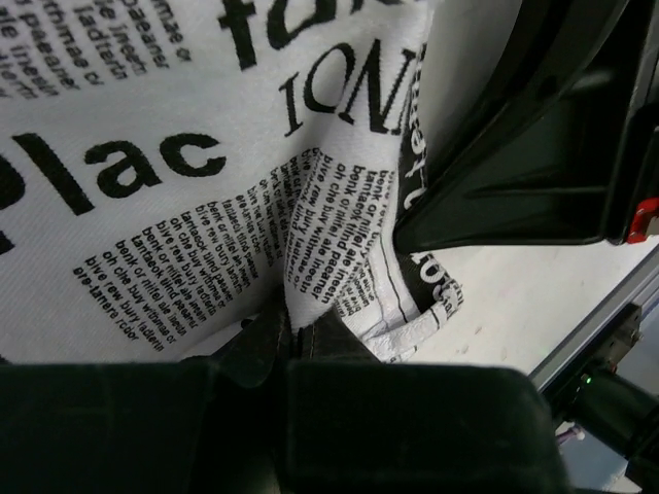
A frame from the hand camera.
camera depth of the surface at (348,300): 6 inches
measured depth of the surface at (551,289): 12 inches
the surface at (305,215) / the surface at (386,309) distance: 3 inches
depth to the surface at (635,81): 5 inches
